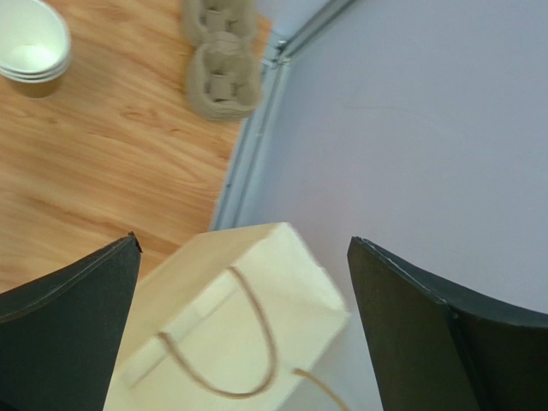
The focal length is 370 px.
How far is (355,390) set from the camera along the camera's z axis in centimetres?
31.3

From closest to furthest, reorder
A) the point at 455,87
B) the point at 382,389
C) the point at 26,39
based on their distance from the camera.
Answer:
the point at 382,389 → the point at 455,87 → the point at 26,39

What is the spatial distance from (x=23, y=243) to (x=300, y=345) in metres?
0.375

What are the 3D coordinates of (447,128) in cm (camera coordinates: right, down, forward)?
(15.3, -6.8, 34.0)

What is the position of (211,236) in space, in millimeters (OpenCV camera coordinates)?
(-82, 40, 474)

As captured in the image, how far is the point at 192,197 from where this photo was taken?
0.572 metres

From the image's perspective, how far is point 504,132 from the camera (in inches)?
11.45

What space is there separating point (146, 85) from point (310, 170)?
0.285 m

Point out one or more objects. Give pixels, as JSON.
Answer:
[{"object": "paper bag", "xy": [227, 342]}]

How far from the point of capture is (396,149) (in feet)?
1.262

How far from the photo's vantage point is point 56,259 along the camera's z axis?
1.539ft

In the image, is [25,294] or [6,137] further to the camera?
[6,137]

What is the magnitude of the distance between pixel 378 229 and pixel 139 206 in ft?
1.120

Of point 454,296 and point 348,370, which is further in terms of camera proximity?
point 348,370

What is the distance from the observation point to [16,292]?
0.086 meters

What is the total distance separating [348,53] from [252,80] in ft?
0.476

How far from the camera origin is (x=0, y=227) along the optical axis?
1.446 ft

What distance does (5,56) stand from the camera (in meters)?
0.388
